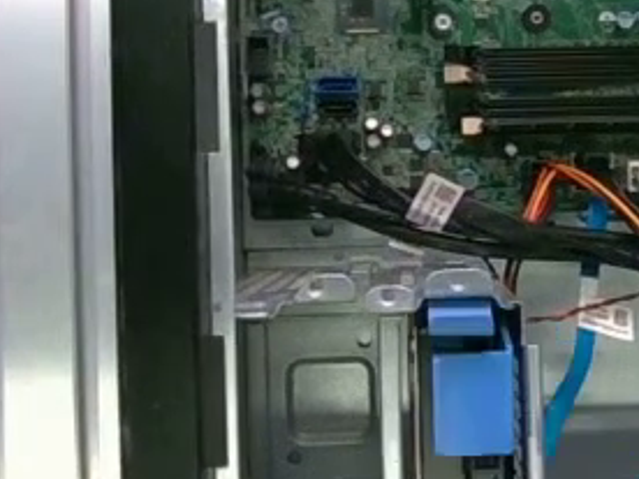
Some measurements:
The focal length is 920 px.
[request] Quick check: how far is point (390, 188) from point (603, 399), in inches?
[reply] 6.0 inches
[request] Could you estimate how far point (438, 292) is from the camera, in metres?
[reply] 0.236 metres
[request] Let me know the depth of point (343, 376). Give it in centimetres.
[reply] 39.8 centimetres
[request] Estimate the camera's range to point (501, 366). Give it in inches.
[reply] 9.3 inches
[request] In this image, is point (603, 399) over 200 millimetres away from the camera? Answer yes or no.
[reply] Yes
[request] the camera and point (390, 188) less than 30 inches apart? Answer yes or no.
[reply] Yes
